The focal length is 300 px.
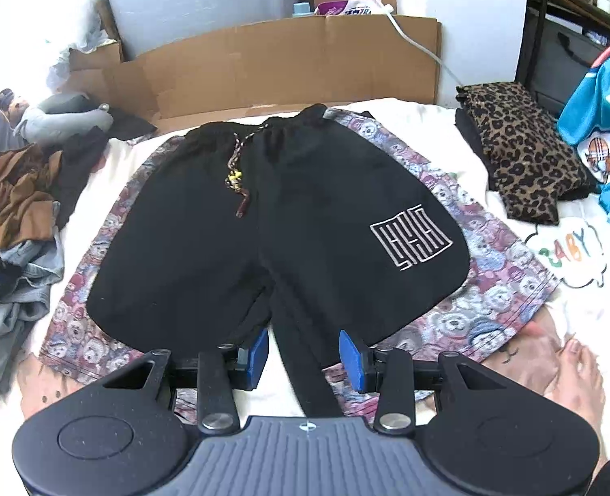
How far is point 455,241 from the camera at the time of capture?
0.374 meters

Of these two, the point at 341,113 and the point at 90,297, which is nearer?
the point at 90,297

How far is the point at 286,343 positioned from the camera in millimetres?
310

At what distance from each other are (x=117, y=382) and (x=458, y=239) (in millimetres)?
409

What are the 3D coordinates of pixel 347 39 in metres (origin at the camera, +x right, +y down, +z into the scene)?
(0.088, -0.453, 0.529)

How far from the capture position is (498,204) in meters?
0.416

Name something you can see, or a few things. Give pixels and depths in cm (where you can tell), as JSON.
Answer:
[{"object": "beaded drawstring", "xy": [236, 178], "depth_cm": 49.5}, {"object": "black strap", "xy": [308, 369], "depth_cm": 29.2}, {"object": "bear-print cloth", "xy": [495, 296], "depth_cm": 30.7}, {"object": "white square logo", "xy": [412, 241], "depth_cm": 38.1}, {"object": "teal jersey", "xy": [604, 129]}]

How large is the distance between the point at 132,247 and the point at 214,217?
0.146 m

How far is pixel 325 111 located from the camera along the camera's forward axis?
562mm

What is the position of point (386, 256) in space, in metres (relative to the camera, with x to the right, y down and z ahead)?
(0.103, 0.010, 0.370)

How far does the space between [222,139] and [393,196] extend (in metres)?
0.352

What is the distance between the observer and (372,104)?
0.606 meters

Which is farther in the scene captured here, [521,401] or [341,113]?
[341,113]

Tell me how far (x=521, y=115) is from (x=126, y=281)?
0.758 meters

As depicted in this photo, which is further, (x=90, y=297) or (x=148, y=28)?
(x=148, y=28)

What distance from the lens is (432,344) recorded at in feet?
0.951

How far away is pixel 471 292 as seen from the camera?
0.319 m

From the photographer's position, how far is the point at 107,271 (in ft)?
1.309
